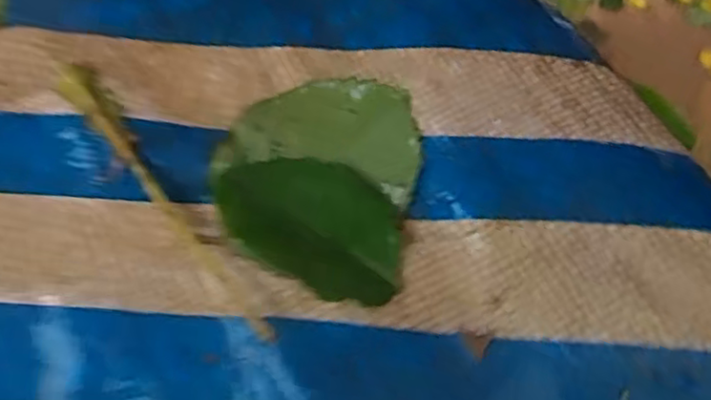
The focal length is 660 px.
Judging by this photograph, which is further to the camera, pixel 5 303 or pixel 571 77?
pixel 571 77

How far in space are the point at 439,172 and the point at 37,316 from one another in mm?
93

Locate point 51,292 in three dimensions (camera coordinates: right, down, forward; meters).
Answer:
(-0.065, 0.020, 0.139)

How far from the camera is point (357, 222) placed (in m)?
0.147

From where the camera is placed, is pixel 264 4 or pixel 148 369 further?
pixel 264 4

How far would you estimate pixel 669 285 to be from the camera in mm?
144

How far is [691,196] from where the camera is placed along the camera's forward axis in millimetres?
155

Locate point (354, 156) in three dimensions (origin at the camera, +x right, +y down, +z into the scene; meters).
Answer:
(0.000, -0.010, 0.157)

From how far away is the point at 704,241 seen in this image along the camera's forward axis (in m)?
0.149

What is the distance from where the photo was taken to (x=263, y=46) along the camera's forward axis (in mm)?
169

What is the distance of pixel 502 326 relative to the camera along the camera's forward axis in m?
0.143

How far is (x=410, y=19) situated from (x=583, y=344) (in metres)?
0.089

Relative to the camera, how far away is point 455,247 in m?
0.148

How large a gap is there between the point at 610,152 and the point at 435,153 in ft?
0.130

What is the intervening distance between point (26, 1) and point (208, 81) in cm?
5.4

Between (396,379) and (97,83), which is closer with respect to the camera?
(396,379)

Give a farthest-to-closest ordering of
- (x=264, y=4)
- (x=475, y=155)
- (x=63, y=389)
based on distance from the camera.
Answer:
(x=264, y=4) > (x=475, y=155) > (x=63, y=389)

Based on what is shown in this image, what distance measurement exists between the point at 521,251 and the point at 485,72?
0.150ft

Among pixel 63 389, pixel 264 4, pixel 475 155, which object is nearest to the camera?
pixel 63 389

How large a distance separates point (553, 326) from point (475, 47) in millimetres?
71

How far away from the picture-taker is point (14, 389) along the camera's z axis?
132 mm

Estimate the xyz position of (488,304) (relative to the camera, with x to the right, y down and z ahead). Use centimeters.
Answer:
(2.8, 2.2, 14.4)

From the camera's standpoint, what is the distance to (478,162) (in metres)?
0.154
